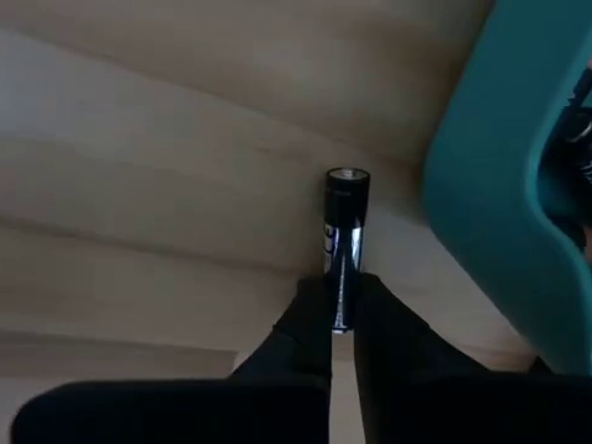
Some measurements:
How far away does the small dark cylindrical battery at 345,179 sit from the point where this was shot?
9.3cm
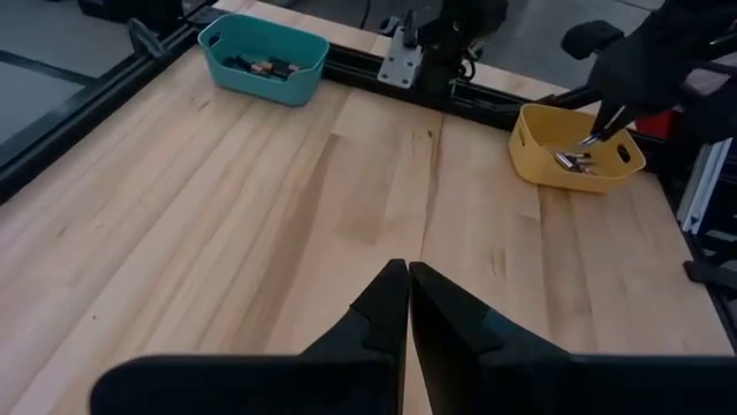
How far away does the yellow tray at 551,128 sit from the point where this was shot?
52.7cm
